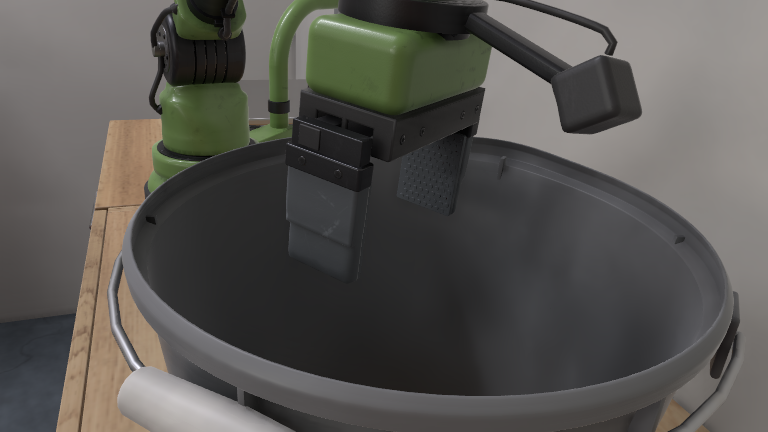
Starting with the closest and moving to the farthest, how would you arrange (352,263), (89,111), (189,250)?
(352,263) < (189,250) < (89,111)

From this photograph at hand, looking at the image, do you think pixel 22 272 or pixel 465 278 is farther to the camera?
pixel 22 272

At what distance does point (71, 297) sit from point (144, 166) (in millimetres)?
1249

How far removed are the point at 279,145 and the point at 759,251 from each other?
15.46 inches

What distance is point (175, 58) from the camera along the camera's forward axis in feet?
1.906

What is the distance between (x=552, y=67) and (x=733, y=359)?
133 mm

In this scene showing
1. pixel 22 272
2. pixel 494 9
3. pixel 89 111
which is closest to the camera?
pixel 494 9

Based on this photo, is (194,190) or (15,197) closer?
(194,190)

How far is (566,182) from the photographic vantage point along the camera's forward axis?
15.21 inches

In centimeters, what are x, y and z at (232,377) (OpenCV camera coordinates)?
(-4.8, 5.1, 18.8)

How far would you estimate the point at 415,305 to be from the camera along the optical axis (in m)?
0.457

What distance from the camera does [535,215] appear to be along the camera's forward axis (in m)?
0.403

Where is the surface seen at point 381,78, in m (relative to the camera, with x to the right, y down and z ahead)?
(-0.001, -0.057, 0.247)

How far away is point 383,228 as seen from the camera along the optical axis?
0.438 meters

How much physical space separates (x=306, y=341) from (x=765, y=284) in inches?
14.59

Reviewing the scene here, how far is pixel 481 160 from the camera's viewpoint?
419 millimetres

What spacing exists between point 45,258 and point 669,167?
78.93 inches

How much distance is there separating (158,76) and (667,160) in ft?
1.669

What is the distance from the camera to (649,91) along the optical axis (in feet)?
1.893

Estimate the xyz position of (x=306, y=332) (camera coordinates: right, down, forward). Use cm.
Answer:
(-5.7, 8.6, 43.9)

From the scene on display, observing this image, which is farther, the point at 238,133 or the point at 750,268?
the point at 238,133

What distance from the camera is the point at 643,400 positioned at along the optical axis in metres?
0.189

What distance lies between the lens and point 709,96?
515mm
